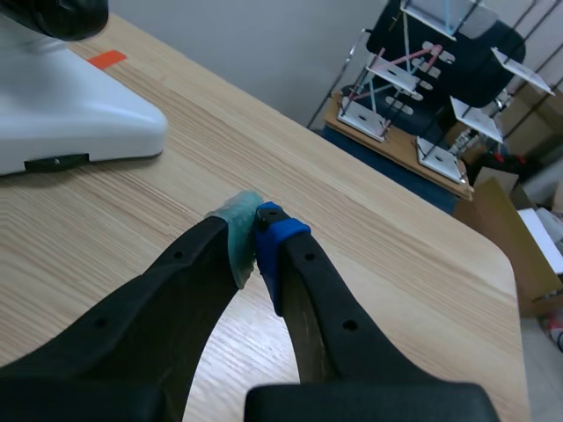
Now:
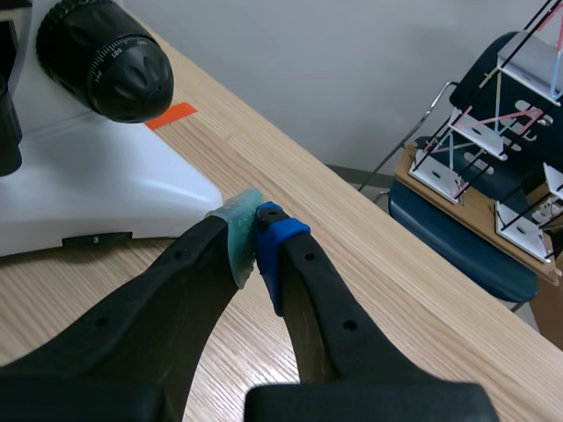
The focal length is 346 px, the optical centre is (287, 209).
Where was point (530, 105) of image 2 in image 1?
[433, 44]
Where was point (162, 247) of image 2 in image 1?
[118, 170]
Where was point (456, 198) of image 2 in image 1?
[381, 136]
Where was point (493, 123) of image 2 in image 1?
[404, 63]
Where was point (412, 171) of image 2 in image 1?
[340, 117]
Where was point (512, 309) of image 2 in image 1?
hidden
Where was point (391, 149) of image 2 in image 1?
[321, 100]
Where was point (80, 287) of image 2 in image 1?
[49, 205]
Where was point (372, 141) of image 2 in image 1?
[301, 97]
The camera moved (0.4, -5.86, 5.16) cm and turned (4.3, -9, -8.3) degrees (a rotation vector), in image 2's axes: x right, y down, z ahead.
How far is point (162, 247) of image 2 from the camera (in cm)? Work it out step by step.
In image 1: (118, 170)
Lens distortion: small
With the camera's turn undone = (118, 170) rotated by (-4.3, 9, 8.3) degrees = (187, 179)
Disparity in y = 179 − 247 = -68 px
Pixels from centre = 179 − 209 = -30 px
Depth = (focal length × move down − pixels from centre × move ahead) / disparity = (346 × (-5.86) − (-30) × 5.16) / (-68) = (-2027.56 − (-154.8)) / (-68) = -1872.76 / (-68) = 27.5 cm
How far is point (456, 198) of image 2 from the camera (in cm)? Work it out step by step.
In image 1: (381, 136)
Lens distortion: small
With the camera's turn undone = (381, 136) rotated by (-4.3, 9, 8.3) degrees = (449, 178)
Disparity in y = 178 − 198 = -20 px
Pixels from centre = 178 − 209 = -31 px
Depth = (focal length × move down − pixels from centre × move ahead) / disparity = (346 × (-5.86) − (-31) × 5.16) / (-20) = (-2027.56 − (-159.96)) / (-20) = -1867.6 / (-20) = 93.4 cm
